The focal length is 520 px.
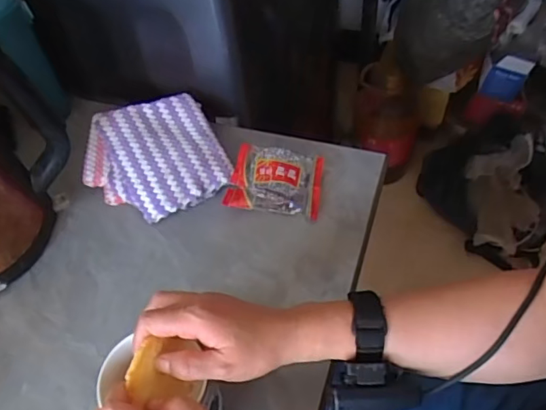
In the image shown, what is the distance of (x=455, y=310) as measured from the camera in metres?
0.410

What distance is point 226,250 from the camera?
58.4 cm

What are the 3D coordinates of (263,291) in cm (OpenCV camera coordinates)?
(-1.0, 9.3, 55.8)

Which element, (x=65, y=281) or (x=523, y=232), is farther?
(x=523, y=232)

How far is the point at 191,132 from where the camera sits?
0.649 metres

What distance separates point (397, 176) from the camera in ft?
4.548

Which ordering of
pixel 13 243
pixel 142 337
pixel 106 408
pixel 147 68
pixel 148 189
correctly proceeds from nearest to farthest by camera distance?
pixel 106 408
pixel 142 337
pixel 13 243
pixel 148 189
pixel 147 68

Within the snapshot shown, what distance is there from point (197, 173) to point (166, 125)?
83 millimetres

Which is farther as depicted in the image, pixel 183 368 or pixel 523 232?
pixel 523 232

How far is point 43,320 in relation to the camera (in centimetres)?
55.1

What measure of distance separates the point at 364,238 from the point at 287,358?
22.2 centimetres

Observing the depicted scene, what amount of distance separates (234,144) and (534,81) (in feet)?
2.924

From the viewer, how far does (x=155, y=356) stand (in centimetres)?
40.0

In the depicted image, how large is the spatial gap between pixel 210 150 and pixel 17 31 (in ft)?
0.871

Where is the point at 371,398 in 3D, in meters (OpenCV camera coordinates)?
(0.075, 0.148, 0.399)

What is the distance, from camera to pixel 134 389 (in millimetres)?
377

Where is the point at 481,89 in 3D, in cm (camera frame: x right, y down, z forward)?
(50.4, -27.9, 126.2)

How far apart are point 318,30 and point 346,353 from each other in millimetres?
1026

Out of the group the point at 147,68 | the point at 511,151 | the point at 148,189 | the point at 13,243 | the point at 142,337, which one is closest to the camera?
the point at 142,337

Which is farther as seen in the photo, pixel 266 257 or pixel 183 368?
pixel 266 257

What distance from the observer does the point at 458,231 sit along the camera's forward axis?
131.2 centimetres

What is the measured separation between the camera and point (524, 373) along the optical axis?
16.01 inches

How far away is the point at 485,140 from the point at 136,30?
1.006 metres
